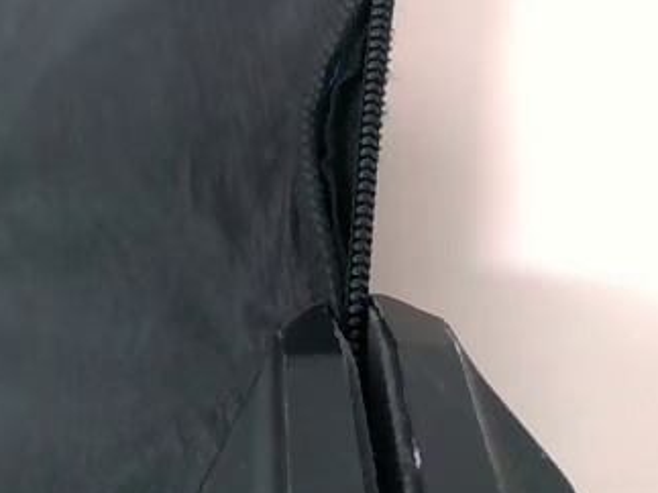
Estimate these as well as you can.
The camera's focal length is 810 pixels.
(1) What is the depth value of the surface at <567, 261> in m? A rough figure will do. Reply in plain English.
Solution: It's roughly 0.13 meters from the lens.
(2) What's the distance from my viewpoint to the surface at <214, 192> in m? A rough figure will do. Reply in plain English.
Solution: Around 0.12 meters.
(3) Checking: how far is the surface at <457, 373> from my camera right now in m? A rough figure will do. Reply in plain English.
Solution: 0.08 meters from the camera.
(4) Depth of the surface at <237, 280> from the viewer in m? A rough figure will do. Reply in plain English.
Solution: I'd estimate 0.12 meters.
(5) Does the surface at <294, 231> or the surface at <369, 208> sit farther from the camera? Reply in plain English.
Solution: Probably the surface at <294, 231>.
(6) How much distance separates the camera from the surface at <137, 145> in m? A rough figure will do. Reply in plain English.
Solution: The camera is 0.14 meters from the surface at <137, 145>.
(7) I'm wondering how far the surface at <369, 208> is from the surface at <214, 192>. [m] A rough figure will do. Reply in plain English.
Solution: About 0.04 meters apart.
